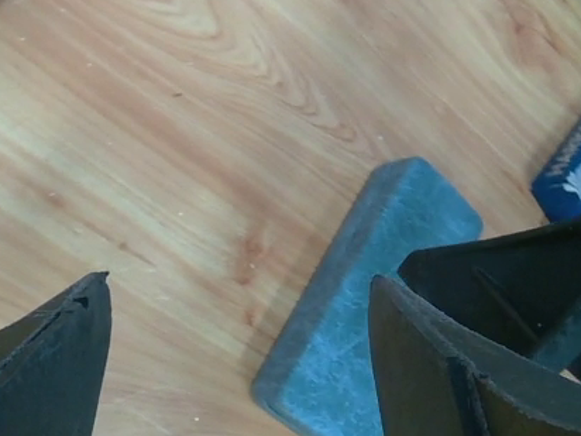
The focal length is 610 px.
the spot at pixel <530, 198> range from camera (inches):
17.5
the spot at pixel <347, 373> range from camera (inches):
12.0
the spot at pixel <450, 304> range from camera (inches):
9.4
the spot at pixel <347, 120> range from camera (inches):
14.5
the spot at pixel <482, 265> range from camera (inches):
9.1
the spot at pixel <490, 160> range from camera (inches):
16.8
